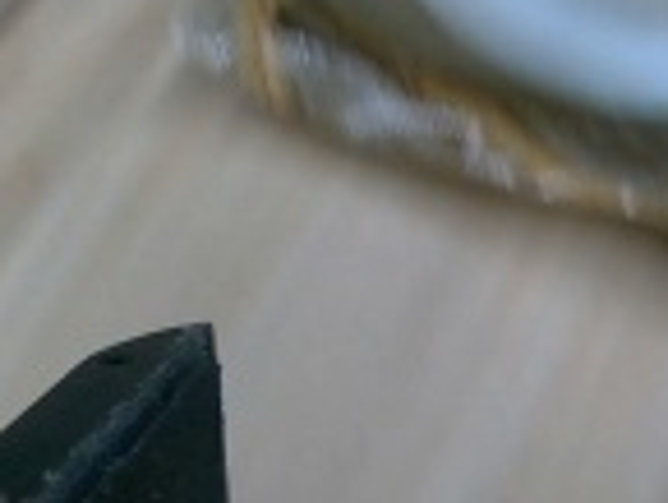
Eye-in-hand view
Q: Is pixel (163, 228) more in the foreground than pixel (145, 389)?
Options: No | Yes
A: No
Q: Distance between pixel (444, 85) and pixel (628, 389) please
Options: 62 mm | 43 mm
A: 62 mm
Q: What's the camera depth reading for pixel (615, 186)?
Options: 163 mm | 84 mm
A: 163 mm
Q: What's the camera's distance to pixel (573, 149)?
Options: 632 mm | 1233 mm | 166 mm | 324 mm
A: 166 mm
